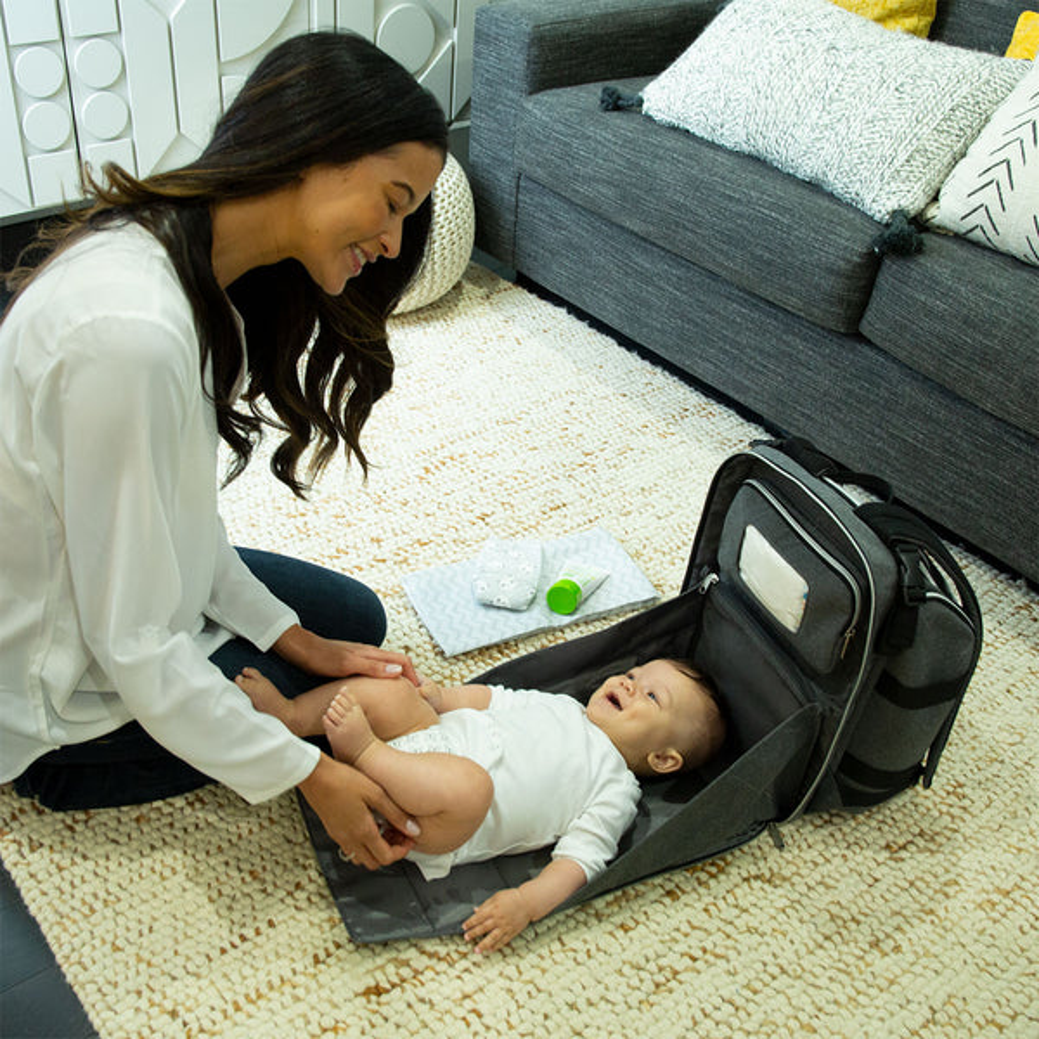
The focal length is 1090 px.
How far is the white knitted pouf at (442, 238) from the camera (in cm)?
235.0
